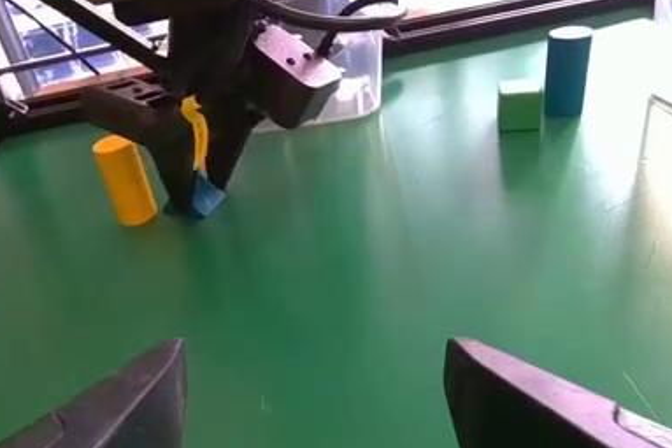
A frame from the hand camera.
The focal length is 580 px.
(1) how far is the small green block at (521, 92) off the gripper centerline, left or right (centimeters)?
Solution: 18.0 centimeters right
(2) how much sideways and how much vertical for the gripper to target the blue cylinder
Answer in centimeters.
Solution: 21.4 centimeters right, 6.3 centimeters up
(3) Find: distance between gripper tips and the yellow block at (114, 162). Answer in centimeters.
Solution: 32.7 centimeters
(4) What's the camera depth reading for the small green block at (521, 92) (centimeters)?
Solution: 43.6 centimeters
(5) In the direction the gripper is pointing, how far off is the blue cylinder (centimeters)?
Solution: 36.7 centimeters
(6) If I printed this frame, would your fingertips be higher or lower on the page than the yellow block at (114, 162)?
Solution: lower
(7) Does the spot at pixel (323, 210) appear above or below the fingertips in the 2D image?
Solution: above
